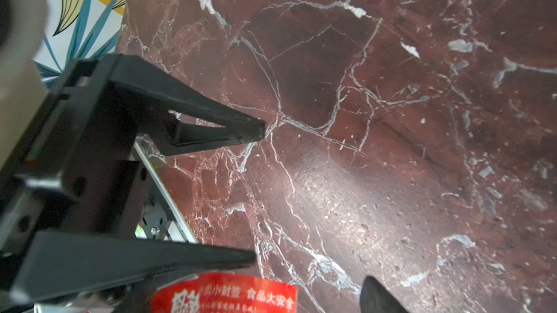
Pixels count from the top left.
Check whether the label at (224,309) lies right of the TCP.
no

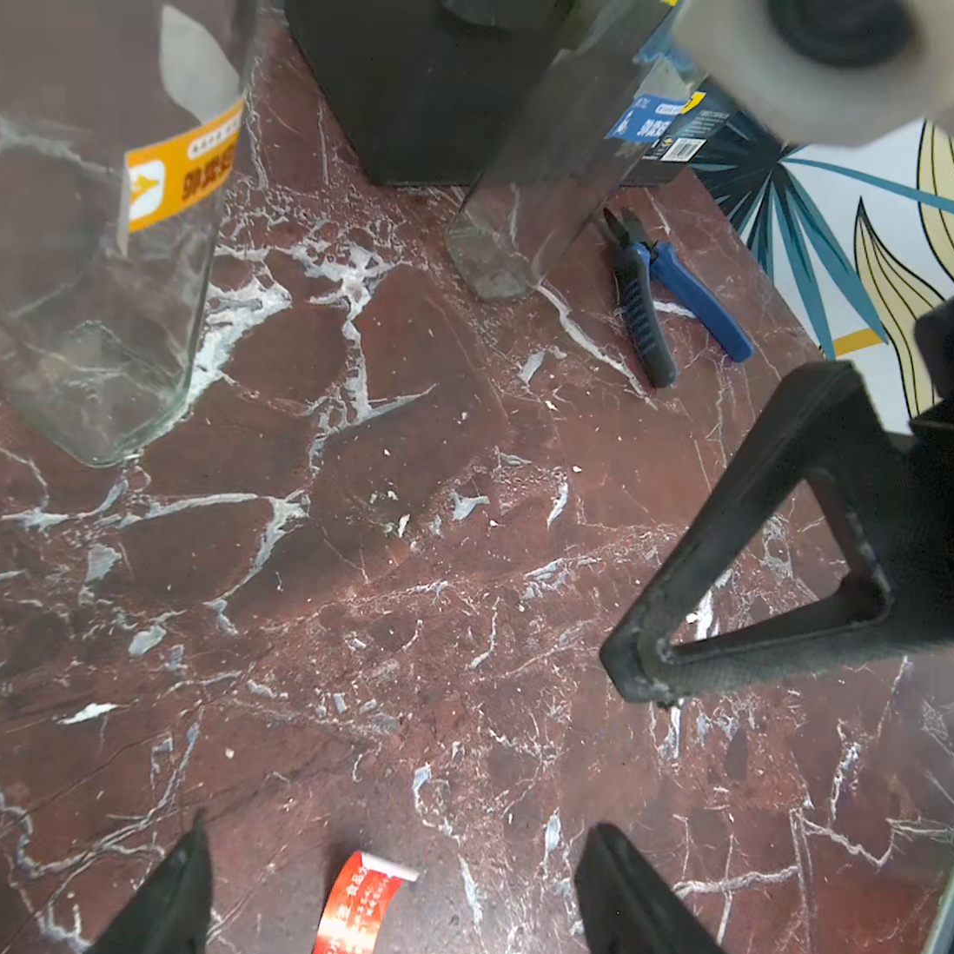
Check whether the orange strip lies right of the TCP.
no

